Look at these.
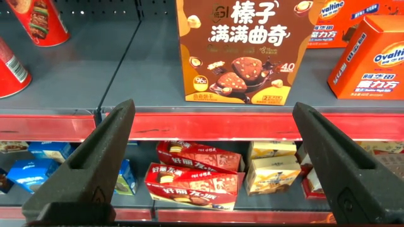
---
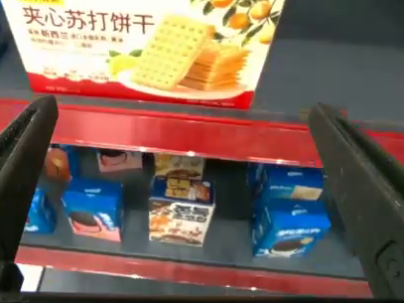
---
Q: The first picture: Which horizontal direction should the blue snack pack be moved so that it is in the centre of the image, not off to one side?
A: Right
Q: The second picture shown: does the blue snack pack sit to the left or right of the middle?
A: Right
